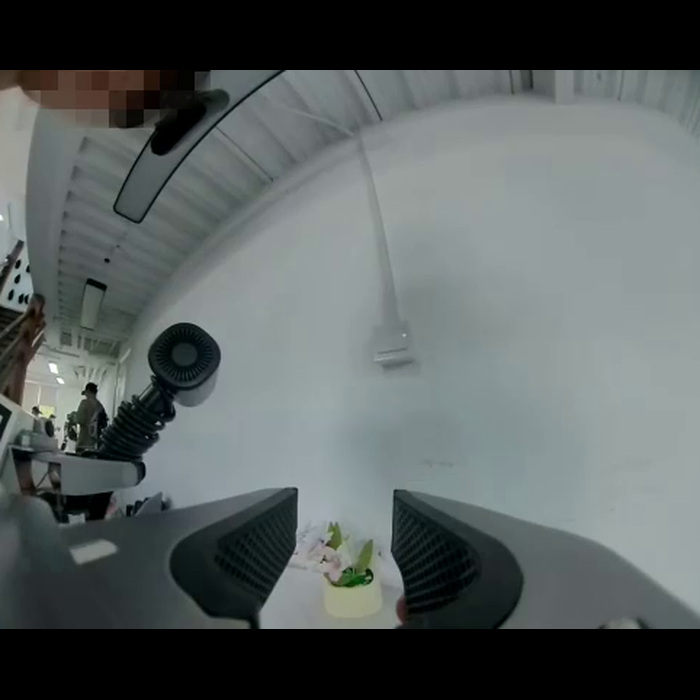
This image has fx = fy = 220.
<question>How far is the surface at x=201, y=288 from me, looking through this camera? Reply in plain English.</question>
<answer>About 1.125 m.</answer>
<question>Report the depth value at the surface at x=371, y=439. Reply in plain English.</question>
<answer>That's 0.467 m.</answer>
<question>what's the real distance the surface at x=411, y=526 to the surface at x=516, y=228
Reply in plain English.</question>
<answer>It's about 0.644 m.</answer>
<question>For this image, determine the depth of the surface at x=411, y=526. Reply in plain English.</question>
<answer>I'd say 0.076 m.</answer>
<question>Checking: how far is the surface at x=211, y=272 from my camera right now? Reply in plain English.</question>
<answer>That's 1.108 m.</answer>
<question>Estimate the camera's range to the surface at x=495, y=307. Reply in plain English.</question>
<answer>The depth is 0.420 m.</answer>
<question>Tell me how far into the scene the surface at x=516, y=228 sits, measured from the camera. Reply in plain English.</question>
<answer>I'd estimate 0.435 m.</answer>
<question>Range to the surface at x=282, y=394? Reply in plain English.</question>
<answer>0.622 m.</answer>
